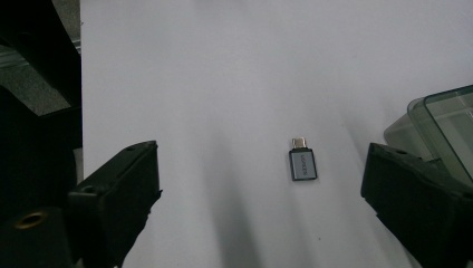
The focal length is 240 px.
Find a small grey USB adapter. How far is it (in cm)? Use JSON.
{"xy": [301, 153], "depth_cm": 14.7}
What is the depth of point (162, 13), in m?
0.206
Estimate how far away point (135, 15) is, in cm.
20.7
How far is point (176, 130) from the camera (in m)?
0.165
